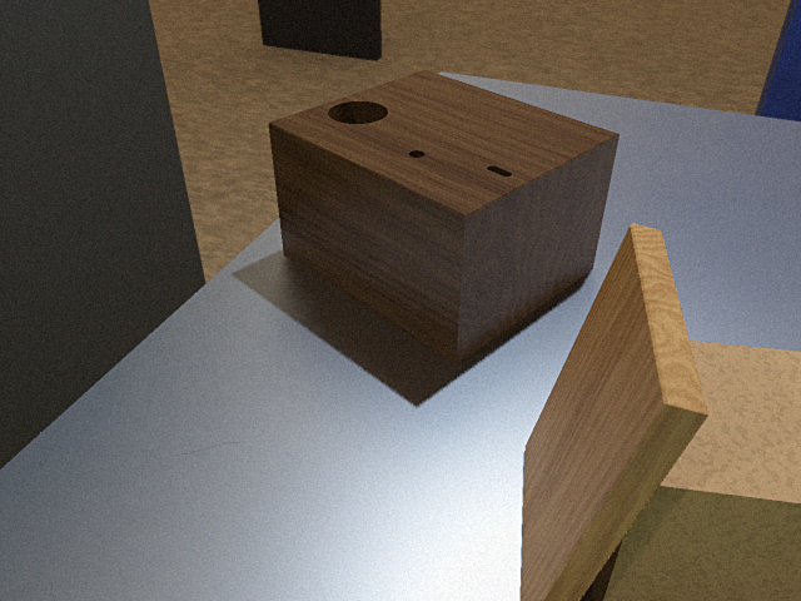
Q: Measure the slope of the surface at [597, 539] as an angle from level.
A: ~90 deg.
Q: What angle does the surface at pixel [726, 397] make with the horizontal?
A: ~0 deg.
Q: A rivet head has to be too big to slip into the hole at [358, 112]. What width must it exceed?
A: ~2.5 cm.
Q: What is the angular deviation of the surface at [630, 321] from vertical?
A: ~11 deg.
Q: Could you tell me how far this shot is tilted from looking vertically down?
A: ~53 deg.
